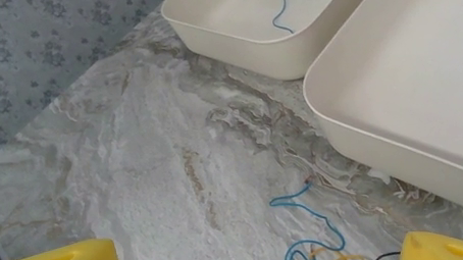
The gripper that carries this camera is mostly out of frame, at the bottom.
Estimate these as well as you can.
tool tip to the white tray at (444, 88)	364 mm
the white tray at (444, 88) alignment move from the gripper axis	191 mm right, 83 mm down
